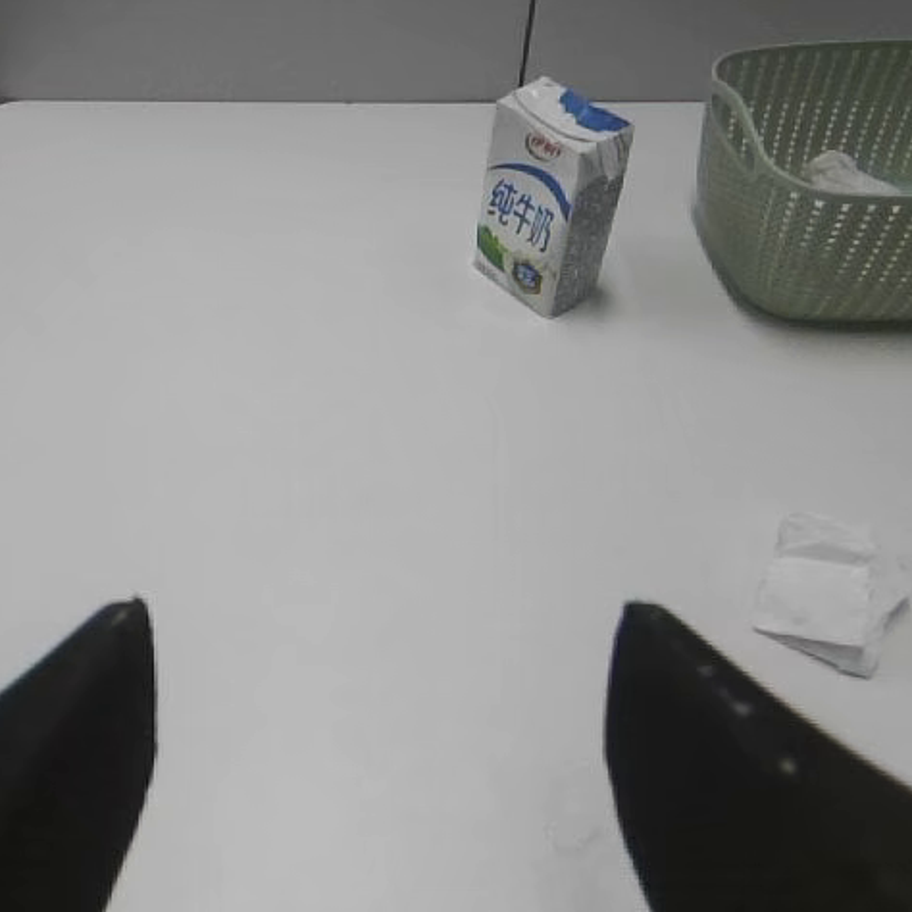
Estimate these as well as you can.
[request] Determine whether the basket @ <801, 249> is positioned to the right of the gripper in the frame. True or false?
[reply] True.
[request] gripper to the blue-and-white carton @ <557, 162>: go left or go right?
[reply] Right, as far as I can tell.
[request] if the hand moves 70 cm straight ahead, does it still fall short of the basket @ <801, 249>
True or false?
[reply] False.
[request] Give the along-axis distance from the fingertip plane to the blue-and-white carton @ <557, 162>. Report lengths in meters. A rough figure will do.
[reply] Close to 0.38 m.
